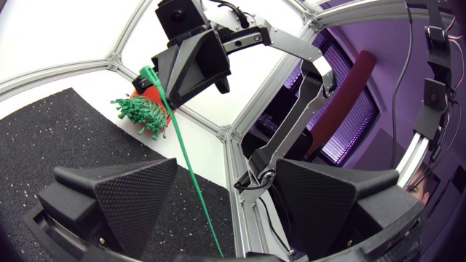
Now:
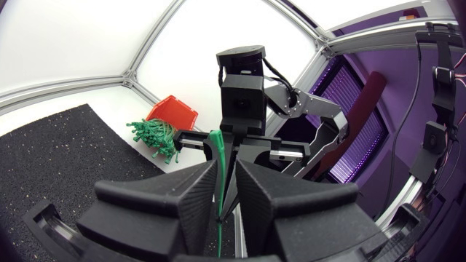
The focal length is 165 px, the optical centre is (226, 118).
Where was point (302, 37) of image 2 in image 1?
[290, 10]
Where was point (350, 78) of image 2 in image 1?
[339, 57]
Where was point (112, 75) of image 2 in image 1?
[97, 59]
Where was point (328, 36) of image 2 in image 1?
[315, 9]
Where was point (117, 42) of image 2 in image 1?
[100, 25]
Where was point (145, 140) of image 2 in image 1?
[130, 116]
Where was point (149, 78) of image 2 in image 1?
[134, 59]
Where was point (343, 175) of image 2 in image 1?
[335, 154]
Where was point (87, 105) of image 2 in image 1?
[71, 88]
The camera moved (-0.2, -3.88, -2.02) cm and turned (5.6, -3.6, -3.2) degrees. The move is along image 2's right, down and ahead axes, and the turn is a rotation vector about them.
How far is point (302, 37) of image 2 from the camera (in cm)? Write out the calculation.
Match in image 1: (290, 10)
Lens distortion: too large to triangulate
Depth by eye ≈ 68.6 cm
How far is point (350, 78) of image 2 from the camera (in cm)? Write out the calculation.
Match in image 1: (339, 57)
Lens distortion: too large to triangulate
Depth by eye ≈ 222.4 cm
